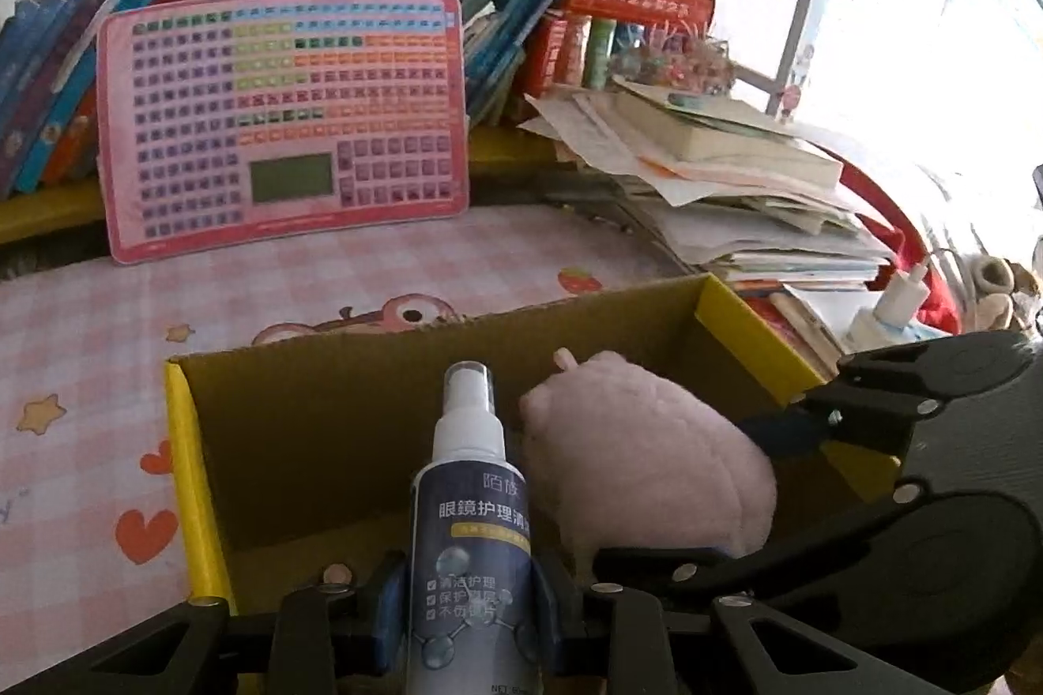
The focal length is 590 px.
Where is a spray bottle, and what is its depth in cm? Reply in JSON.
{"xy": [474, 636], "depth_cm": 12.2}
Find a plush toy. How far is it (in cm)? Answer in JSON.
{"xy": [628, 461], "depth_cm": 18.9}
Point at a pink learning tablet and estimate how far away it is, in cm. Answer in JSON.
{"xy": [255, 115], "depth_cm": 41.2}
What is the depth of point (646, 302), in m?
0.25
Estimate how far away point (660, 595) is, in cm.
15.3
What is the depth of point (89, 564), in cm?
23.8
